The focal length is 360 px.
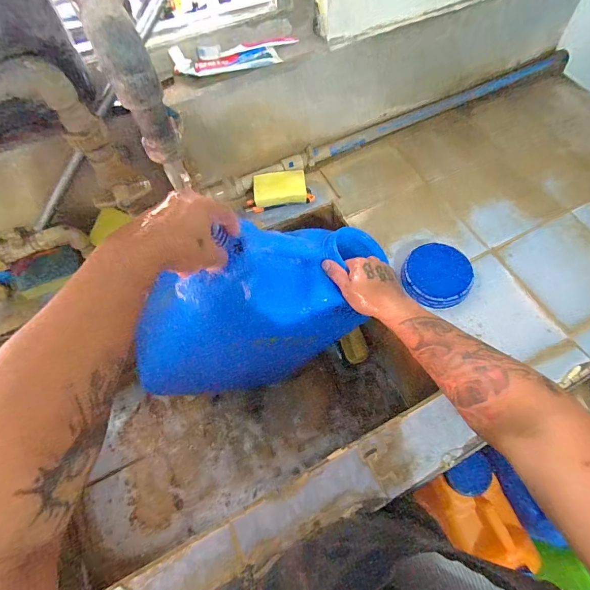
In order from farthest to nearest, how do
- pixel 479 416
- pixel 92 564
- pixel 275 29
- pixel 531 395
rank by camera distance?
pixel 92 564, pixel 275 29, pixel 479 416, pixel 531 395

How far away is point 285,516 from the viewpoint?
1.555 ft

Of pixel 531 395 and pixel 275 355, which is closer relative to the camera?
pixel 531 395

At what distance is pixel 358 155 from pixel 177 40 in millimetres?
410

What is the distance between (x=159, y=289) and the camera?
812 mm

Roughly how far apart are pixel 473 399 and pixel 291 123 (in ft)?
1.987

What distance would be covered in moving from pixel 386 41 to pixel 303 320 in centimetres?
59.8

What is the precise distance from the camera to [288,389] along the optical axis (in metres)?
0.859

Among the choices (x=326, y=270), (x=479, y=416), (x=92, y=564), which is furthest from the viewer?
(x=92, y=564)

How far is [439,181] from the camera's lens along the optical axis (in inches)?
29.18

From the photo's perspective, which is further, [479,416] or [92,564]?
[92,564]

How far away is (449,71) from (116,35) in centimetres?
82.4

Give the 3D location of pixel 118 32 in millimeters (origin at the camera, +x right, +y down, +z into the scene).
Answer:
(-111, -167, 240)

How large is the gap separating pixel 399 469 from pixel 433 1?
0.837m

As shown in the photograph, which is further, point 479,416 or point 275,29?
point 275,29

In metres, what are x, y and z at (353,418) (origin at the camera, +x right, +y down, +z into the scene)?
(0.139, 0.287, 0.810)

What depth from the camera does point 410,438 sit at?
50.4 cm

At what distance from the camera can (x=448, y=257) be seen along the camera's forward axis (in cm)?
62.2

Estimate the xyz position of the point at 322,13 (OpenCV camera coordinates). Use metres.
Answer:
(0.050, -0.477, 0.615)

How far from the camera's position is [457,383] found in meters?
0.386

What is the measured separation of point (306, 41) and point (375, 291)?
48.4 cm

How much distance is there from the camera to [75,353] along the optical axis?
238mm

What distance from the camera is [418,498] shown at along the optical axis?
99.6 cm
